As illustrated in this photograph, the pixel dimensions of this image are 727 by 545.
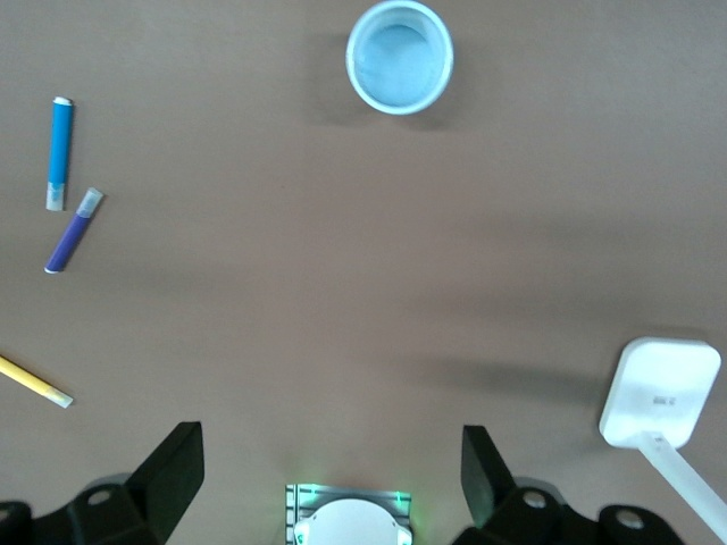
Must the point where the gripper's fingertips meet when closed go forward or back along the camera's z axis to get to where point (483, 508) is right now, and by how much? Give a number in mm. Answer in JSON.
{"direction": "back", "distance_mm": 42}

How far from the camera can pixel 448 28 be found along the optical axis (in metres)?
0.454

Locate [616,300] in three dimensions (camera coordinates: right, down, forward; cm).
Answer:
(31.7, 3.3, 55.4)

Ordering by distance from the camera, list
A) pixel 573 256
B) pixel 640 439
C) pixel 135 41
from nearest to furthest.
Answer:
pixel 135 41 < pixel 573 256 < pixel 640 439

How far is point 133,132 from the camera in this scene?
50.3 cm

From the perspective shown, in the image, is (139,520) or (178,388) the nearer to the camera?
(139,520)

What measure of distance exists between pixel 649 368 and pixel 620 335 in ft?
0.184

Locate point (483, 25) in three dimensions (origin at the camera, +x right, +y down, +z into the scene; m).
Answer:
(0.121, -0.258, 0.451)

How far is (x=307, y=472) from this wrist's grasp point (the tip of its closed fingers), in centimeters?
57.5

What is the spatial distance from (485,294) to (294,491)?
43.4 cm

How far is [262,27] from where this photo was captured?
0.460 meters

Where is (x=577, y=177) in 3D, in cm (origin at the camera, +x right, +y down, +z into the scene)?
(24.3, -11.1, 50.2)

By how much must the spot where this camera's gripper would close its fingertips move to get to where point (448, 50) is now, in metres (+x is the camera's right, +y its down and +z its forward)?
(0.081, -0.252, 0.211)

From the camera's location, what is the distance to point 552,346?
1.909 feet

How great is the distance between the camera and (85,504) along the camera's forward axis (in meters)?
0.102

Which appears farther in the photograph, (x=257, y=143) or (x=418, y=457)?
(x=418, y=457)

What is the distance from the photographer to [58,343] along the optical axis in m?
0.610

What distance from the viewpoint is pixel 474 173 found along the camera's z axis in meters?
0.505

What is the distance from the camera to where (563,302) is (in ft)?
1.832

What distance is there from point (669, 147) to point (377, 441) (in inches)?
20.90

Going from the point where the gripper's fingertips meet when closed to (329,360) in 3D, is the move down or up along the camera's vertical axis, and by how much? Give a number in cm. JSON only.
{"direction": "down", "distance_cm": 5.8}

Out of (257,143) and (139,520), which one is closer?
(139,520)

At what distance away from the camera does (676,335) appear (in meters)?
0.568

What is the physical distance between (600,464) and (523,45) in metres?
0.589

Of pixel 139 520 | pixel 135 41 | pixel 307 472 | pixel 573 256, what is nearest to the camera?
pixel 139 520

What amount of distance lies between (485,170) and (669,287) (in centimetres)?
28.1

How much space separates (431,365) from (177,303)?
1.144 ft
